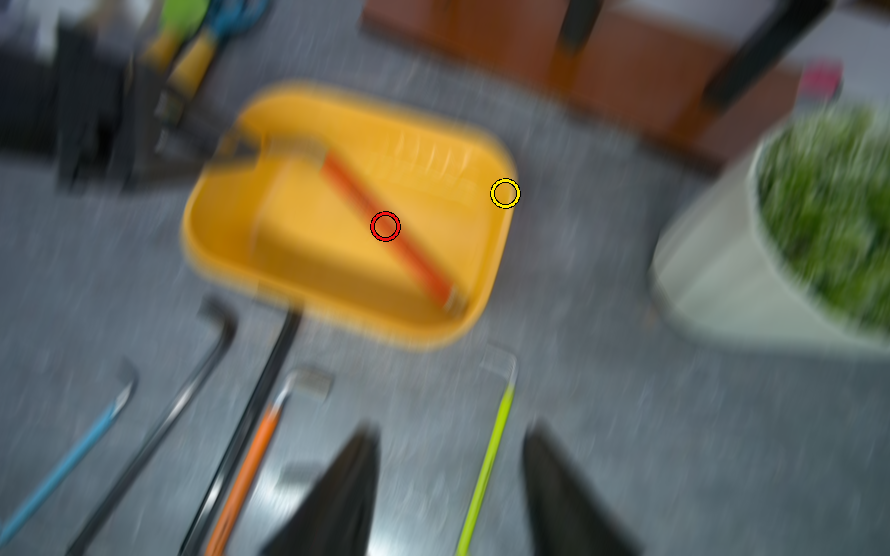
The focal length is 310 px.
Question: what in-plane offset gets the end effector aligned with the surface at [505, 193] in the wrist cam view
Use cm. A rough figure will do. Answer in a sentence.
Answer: Shift 5 centimeters right and 3 centimeters up.

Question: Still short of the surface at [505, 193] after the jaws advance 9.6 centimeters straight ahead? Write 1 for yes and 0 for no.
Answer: 1

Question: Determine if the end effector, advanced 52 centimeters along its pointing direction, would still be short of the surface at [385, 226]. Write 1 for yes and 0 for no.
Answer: 0

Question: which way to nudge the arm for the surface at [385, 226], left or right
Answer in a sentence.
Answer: The answer is left.

